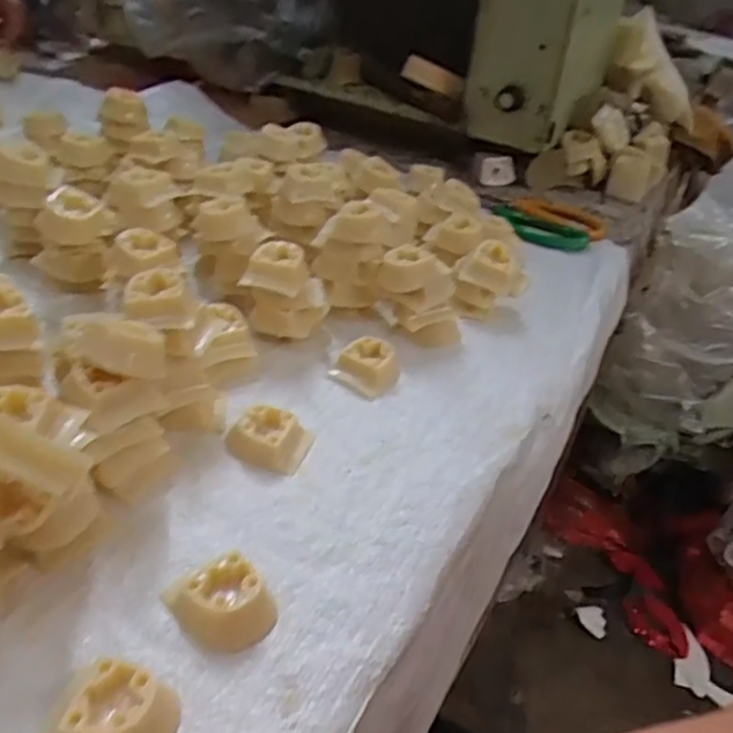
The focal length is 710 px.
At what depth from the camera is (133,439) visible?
354 mm

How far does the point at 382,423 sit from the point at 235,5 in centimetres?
62.1

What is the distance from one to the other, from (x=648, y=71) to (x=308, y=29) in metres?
0.43

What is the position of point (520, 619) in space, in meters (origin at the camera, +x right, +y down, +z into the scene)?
(0.258, 0.423, 1.181)

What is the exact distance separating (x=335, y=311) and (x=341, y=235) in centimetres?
5.7

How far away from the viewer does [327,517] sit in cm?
36.3

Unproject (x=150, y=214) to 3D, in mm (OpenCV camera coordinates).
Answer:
(-149, -105, 487)

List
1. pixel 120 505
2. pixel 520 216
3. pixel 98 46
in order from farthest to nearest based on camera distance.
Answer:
1. pixel 98 46
2. pixel 520 216
3. pixel 120 505

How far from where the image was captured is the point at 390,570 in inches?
13.32

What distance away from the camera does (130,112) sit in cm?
62.4

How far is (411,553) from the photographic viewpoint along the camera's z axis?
34.8 cm

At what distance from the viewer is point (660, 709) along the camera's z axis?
107.6cm

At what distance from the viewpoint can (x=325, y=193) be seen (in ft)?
1.79

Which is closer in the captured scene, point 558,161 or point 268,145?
point 268,145

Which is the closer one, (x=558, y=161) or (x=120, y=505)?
(x=120, y=505)

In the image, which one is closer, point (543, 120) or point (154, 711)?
point (154, 711)

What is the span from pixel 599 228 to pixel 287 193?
0.33 m

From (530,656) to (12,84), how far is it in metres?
1.12

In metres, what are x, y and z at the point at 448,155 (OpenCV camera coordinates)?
(0.096, -0.249, 0.833)

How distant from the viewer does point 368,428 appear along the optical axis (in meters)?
0.42

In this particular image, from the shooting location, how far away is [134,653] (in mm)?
290

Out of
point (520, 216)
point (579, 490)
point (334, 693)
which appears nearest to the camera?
point (334, 693)

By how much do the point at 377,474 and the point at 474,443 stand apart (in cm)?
7.0
